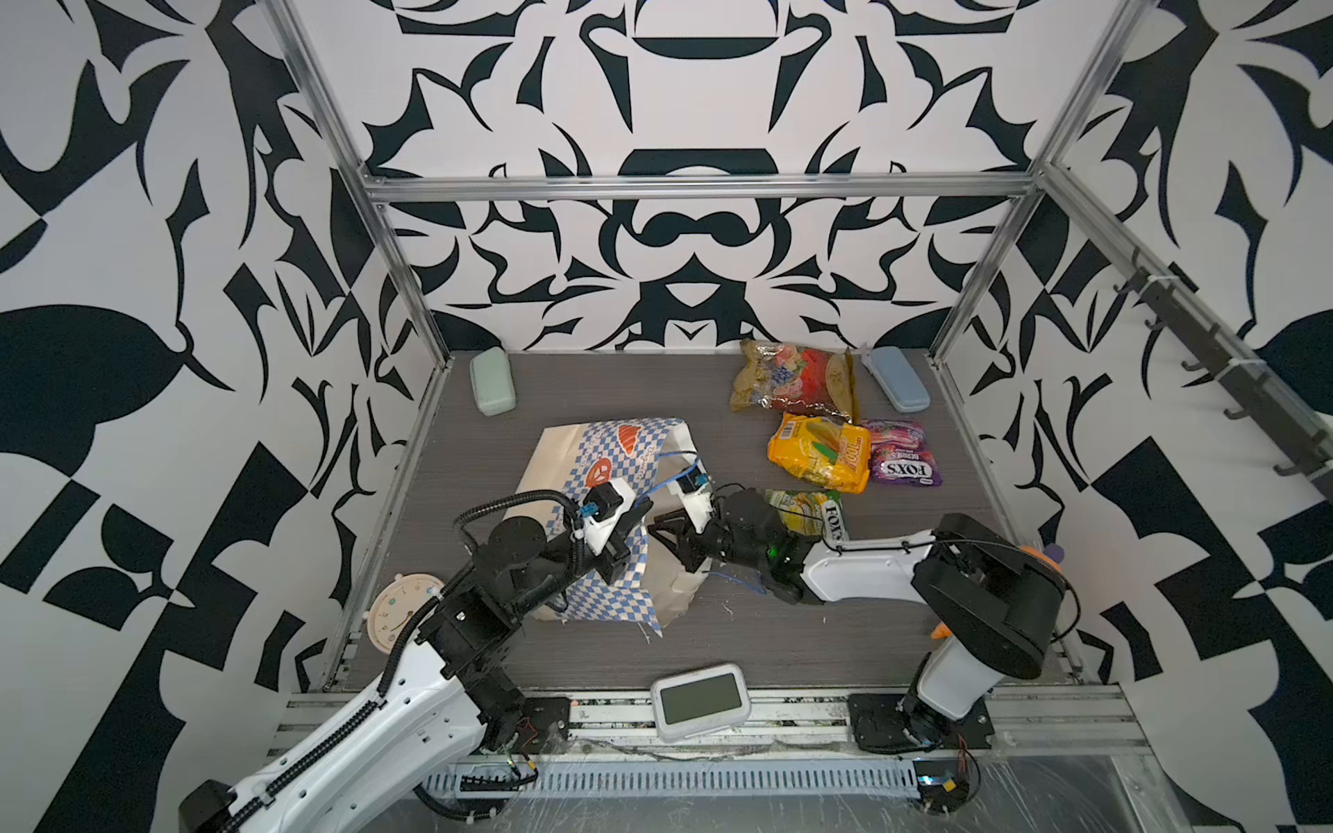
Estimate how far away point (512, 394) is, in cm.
112.2
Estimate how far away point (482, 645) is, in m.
0.52
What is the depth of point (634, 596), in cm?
66.5
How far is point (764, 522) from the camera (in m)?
0.66
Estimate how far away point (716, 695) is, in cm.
74.3
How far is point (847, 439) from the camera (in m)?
1.02
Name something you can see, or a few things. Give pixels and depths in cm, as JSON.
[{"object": "yellow snack bag", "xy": [836, 453], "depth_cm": 98.9}, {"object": "white digital timer", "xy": [715, 698], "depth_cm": 73.9}]
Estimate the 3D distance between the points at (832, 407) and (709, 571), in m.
0.45
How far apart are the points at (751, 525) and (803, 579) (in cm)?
9.0
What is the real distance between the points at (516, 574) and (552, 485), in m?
0.29
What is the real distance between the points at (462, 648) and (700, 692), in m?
0.37
